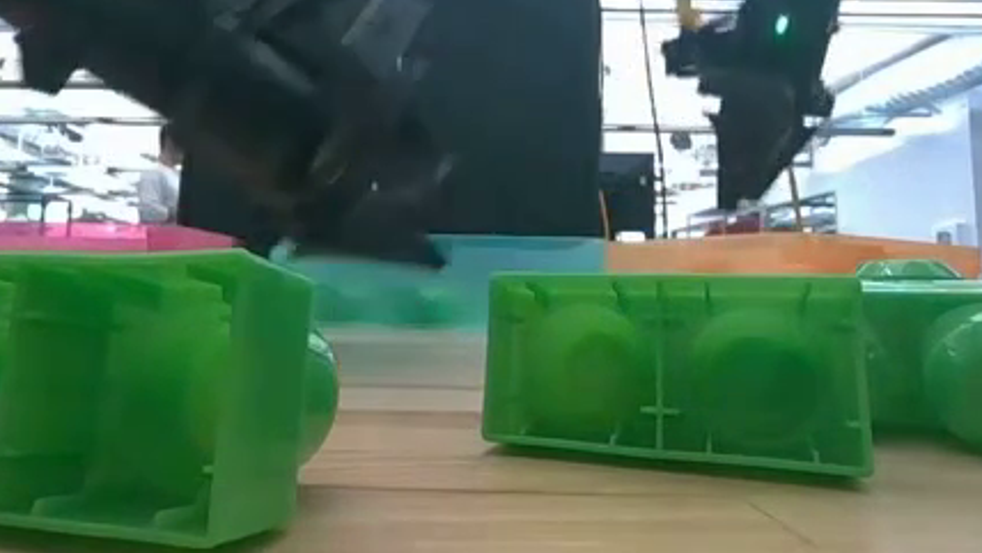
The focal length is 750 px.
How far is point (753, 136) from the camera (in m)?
0.515
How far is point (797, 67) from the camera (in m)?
0.519
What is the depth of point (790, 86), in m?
0.470
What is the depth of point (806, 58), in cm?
51.7
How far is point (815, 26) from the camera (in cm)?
50.9
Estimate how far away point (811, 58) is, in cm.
51.8
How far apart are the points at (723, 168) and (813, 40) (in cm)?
10.5
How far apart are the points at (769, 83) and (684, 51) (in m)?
0.090
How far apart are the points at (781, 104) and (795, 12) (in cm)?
9.0
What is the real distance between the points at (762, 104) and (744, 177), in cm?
7.1
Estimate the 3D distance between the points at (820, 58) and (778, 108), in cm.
9.1
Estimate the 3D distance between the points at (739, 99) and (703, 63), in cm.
8.7
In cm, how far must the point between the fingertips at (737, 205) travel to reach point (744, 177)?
5.5
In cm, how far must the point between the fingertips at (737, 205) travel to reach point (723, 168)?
5.7
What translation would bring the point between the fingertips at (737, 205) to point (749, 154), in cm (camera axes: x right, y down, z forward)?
-1.5, -3.5, -5.4
